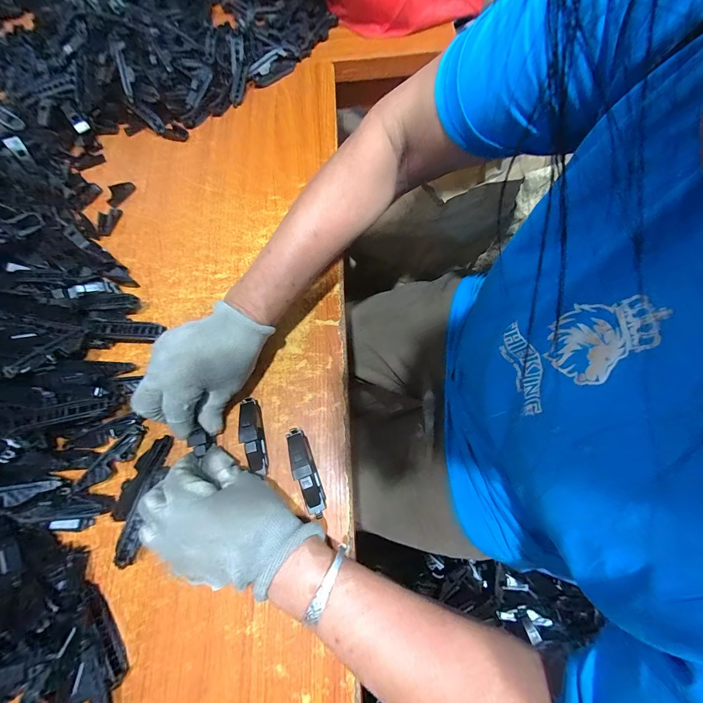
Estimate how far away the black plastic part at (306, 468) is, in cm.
30.5
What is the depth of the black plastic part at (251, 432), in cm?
31.8
